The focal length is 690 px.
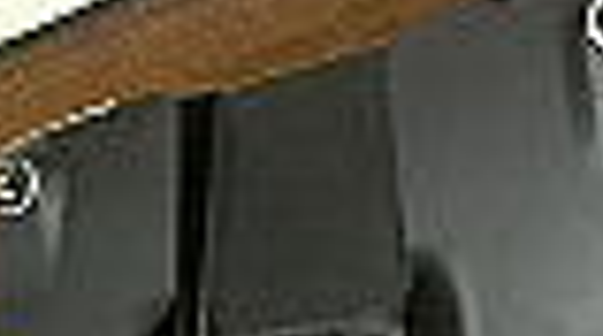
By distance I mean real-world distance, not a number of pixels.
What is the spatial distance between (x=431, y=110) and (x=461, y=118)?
2.4 centimetres

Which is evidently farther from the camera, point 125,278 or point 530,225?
point 125,278

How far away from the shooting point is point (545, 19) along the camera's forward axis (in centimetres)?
45.1

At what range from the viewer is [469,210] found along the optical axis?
1.443 feet

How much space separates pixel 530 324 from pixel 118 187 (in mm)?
368

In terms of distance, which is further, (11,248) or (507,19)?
(11,248)

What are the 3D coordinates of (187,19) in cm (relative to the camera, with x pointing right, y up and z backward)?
(-13.7, 18.5, -91.8)

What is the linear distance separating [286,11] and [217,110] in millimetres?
214

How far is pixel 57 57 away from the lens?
3.311 feet

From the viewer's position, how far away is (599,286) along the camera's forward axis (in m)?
0.387

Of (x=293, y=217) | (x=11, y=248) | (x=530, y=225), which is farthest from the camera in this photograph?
(x=11, y=248)

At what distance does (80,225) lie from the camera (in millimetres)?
624

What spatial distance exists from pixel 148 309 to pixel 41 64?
574 mm

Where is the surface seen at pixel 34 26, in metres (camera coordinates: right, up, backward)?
(-0.364, 0.195, -1.064)

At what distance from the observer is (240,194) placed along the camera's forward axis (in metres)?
0.591

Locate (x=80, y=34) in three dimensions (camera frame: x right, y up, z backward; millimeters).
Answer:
(-286, 175, -1000)

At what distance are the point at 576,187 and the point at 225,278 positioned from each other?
11.39 inches

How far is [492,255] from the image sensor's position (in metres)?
0.423

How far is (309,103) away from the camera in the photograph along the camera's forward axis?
1.937ft

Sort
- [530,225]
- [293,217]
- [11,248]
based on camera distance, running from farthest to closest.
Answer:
[11,248] → [293,217] → [530,225]

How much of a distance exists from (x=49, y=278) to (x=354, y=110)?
29.7cm

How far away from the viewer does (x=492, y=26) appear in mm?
471
